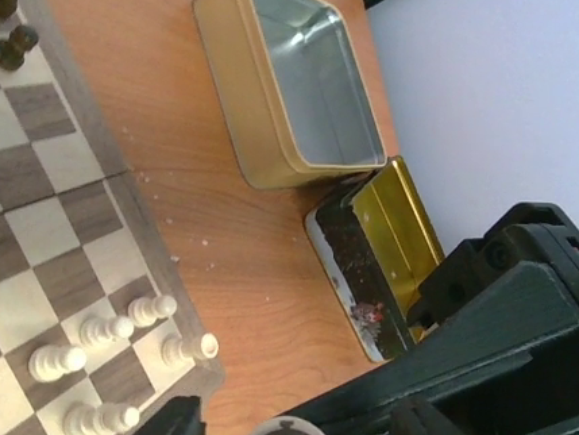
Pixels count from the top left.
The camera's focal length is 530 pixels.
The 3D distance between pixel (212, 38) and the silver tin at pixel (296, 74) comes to 14.7 centimeters.
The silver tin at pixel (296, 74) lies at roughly 58.1 centimeters from the camera.
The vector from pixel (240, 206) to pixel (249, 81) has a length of 10.1 centimeters.
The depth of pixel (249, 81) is 43.5 centimeters.
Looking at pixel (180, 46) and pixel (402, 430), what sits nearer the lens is pixel (402, 430).
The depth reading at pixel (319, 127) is 58.5 centimeters.
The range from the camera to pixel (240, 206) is 43.7 centimeters.
